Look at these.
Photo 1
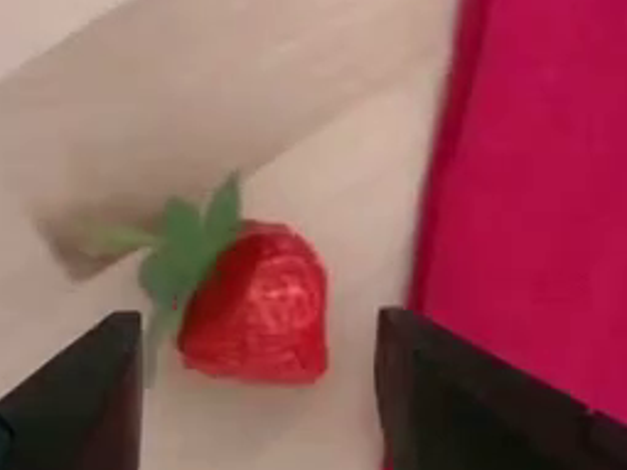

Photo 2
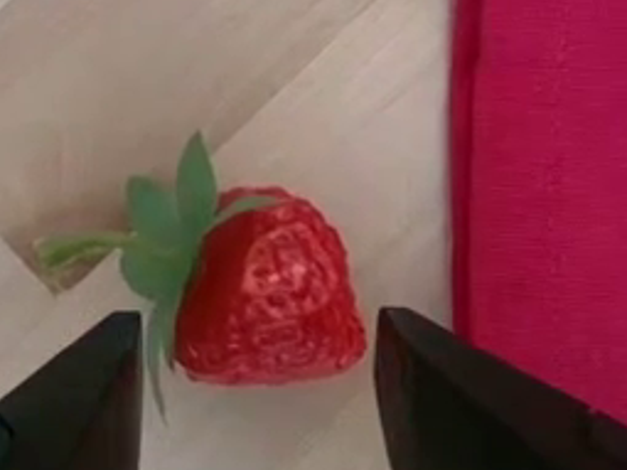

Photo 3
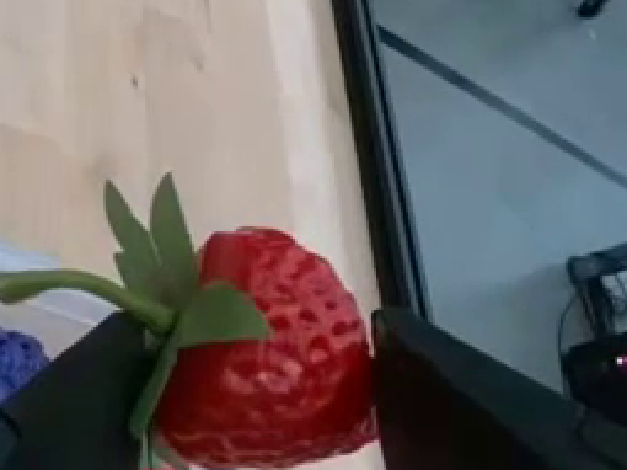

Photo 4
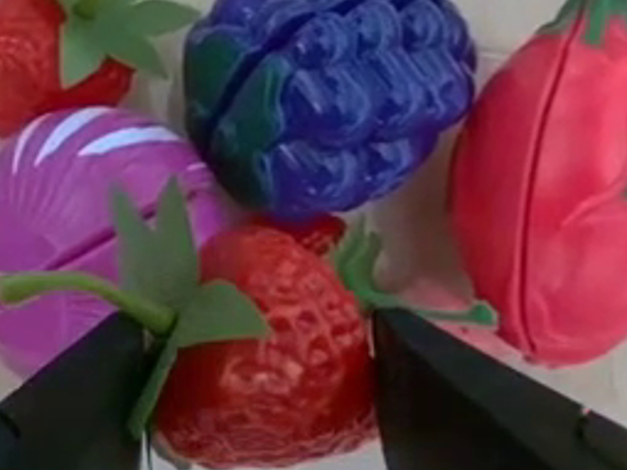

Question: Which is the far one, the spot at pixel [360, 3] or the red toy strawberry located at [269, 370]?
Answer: The spot at pixel [360, 3].

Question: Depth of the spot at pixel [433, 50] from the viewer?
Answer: 6.0 inches.

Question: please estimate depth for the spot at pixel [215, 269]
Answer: 3.9 inches.

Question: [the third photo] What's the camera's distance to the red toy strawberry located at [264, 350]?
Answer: 3.7 inches.

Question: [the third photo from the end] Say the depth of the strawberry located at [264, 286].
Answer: 4.2 inches.

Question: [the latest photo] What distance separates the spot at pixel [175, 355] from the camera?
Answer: 3.6 inches.

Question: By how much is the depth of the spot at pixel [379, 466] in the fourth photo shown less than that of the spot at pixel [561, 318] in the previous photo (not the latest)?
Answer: 96.1 inches.

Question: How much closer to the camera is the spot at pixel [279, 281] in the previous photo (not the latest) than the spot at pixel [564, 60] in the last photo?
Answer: 2.2 inches.

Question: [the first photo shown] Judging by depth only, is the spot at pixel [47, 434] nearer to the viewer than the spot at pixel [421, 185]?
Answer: Yes.

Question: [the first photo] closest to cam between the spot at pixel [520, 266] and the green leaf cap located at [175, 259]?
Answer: The green leaf cap located at [175, 259].

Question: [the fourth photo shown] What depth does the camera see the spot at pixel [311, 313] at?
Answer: 3.8 inches.

